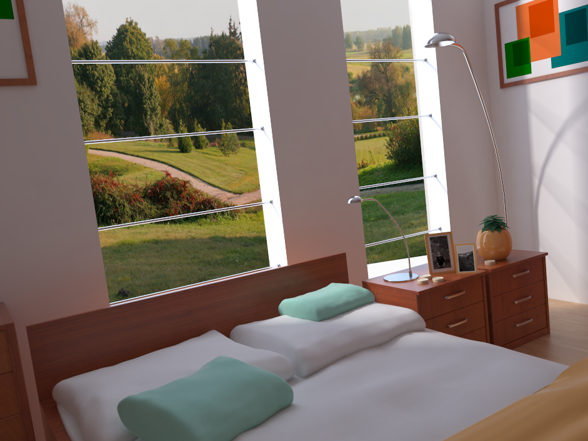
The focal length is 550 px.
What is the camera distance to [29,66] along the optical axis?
2.15 meters

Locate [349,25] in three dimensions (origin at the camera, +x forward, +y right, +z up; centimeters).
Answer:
(509, 51, 179)

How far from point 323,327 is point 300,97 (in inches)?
50.3

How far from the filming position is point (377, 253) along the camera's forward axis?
5325 millimetres

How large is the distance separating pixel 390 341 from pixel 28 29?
6.04 ft

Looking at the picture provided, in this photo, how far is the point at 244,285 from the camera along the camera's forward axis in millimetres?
2410

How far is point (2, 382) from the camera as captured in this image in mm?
1785

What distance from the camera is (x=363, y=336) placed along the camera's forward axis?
204cm

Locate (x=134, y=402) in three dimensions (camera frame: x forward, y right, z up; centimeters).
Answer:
(148, -43, -49)

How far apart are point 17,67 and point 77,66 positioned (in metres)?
2.24

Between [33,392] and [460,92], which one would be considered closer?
[33,392]

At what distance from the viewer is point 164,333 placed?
2.22 metres

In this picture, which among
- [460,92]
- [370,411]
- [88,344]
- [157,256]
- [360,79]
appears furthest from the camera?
[360,79]

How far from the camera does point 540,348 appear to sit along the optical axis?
105 inches

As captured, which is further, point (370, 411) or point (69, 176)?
point (69, 176)

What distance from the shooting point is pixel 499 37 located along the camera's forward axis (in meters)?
3.45

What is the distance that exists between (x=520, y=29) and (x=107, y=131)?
3.04m

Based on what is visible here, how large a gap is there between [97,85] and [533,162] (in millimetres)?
3206

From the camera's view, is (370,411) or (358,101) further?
(358,101)

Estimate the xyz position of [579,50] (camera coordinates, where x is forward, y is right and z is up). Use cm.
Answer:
(305, 157, 93)

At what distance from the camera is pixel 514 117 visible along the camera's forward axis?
3.47 meters

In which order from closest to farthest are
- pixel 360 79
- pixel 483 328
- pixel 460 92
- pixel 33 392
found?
1. pixel 33 392
2. pixel 483 328
3. pixel 460 92
4. pixel 360 79

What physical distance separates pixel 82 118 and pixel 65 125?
217cm
